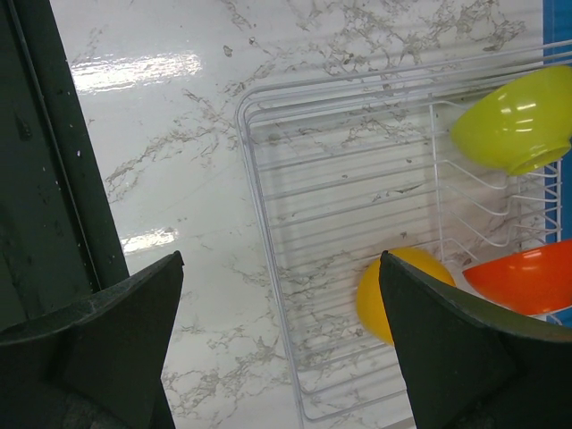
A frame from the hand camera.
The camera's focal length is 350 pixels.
Should a rope on the orange-red bowl located at column 529, row 281 be pulled rightwards to centre it in the frame?
No.
If the goal is to get the orange-red bowl located at column 529, row 281 nearer the photo's vertical midline, should I tap its right or left side?
Right.
To get the yellow bowl located at column 515, row 131 out of the picture by the longest sideways route, do I slide it right or left?
Left.
